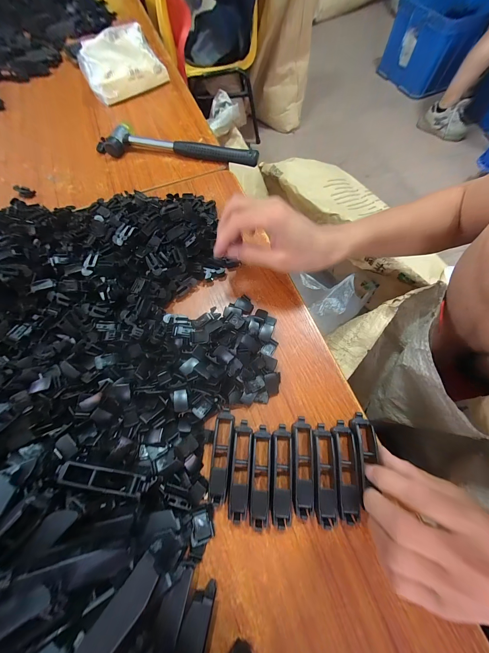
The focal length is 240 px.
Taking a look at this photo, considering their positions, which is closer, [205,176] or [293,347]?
[293,347]

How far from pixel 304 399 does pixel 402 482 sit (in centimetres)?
9.6

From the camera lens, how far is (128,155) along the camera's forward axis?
0.39 meters

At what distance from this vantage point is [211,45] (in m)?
1.01

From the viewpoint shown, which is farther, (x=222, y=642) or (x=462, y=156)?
(x=462, y=156)

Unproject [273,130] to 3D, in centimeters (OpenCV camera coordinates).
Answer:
(16.3, -109.4, 136.5)

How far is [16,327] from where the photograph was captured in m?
0.25

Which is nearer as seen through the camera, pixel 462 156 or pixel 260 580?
pixel 260 580

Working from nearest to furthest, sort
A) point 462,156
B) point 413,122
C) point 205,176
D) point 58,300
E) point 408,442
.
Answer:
point 58,300
point 205,176
point 408,442
point 462,156
point 413,122

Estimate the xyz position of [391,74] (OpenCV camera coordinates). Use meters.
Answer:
(0.881, -1.512, 1.469)

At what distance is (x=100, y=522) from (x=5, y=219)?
0.32 metres

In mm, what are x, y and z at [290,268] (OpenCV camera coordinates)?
(46, -58, 243)

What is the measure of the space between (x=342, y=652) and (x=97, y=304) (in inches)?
13.96

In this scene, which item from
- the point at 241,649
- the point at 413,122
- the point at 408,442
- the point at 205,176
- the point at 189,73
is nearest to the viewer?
the point at 241,649

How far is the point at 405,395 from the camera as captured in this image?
0.34 meters

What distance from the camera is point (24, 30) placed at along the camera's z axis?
1.879ft

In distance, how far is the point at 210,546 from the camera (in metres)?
0.20

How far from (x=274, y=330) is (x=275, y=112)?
1.54 metres

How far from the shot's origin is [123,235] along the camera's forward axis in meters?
0.28

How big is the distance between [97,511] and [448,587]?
9.37 inches

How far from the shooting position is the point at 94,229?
0.951 ft

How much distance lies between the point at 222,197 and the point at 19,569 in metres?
0.41

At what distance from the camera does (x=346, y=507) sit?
199 millimetres
